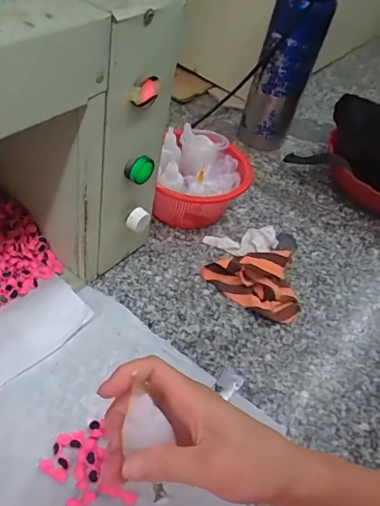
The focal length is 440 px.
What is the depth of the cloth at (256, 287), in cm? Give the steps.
Edge pixels: (202, 269), (300, 311)
True size ≈ 12.6 cm
Size in the image = √((300 - 202)² + (311 - 269)²) = 107 px
Depth = focal length · true size / size in the image = 440 · 12.6 / 107 = 51.8 cm
